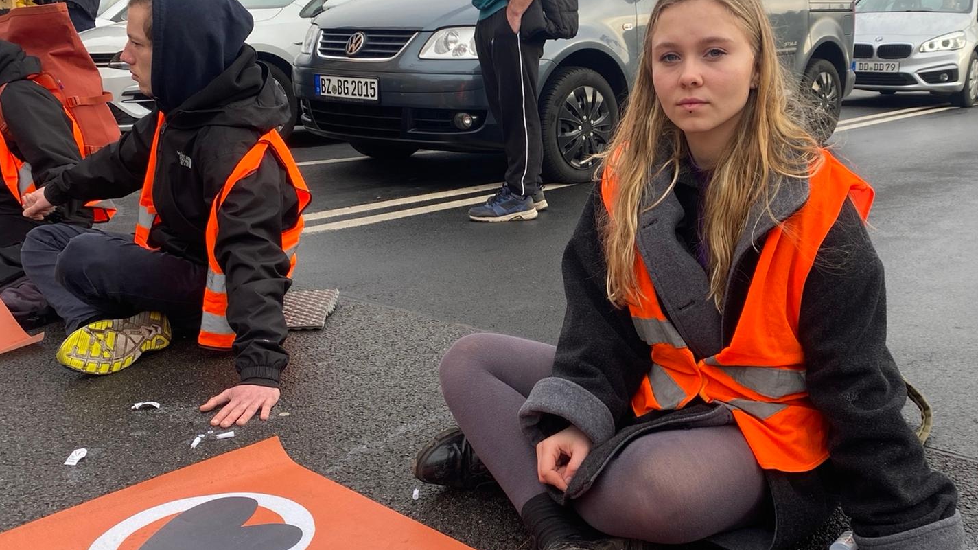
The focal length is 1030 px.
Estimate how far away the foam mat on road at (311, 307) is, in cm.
399.6
